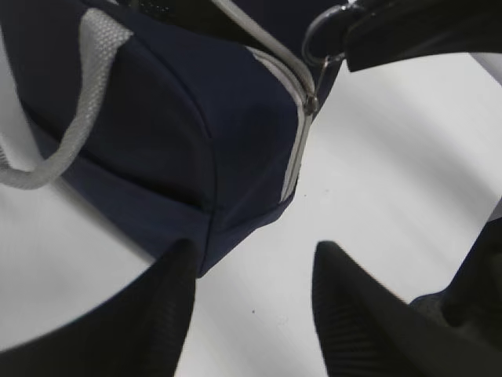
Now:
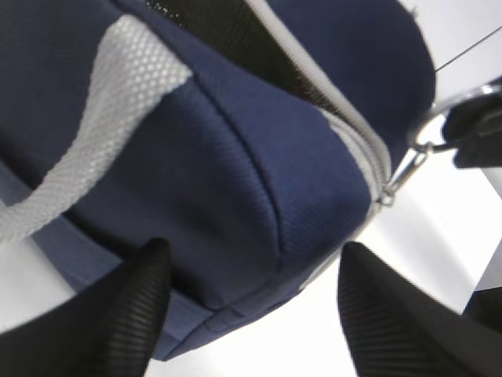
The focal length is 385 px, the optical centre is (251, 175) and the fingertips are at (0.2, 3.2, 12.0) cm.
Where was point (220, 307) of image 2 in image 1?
[212, 208]
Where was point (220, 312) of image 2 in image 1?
[214, 212]
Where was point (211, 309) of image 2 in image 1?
[208, 212]
